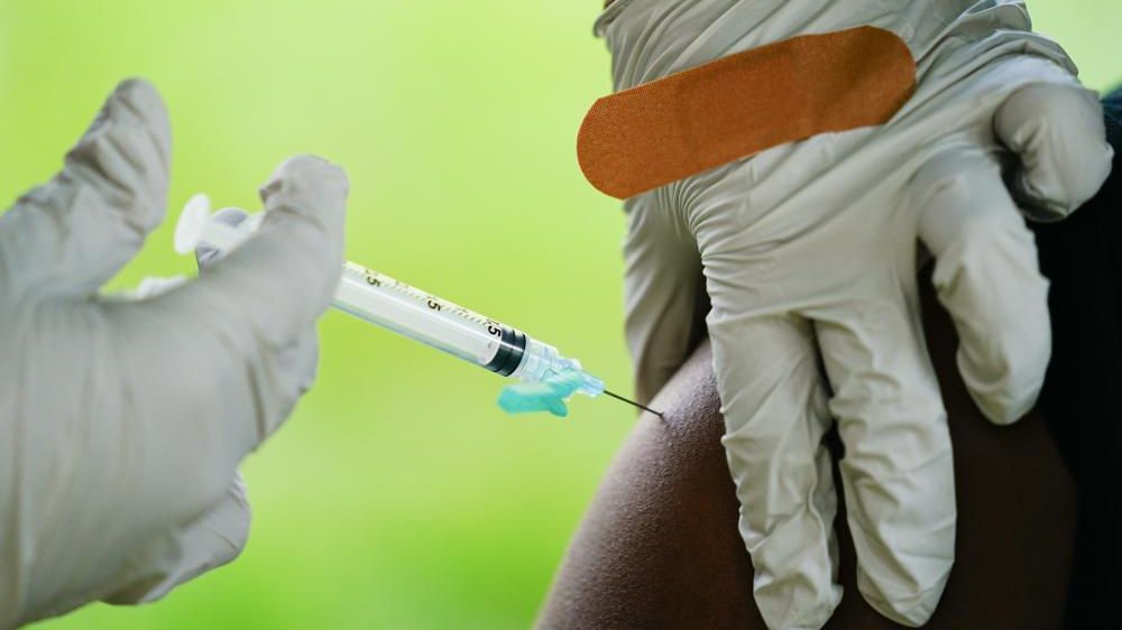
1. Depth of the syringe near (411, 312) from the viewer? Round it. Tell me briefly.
I'd estimate 32 cm.
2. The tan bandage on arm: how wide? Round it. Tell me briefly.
Somewhere near 2 cm.
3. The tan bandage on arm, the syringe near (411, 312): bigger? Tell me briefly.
The syringe, in real size.
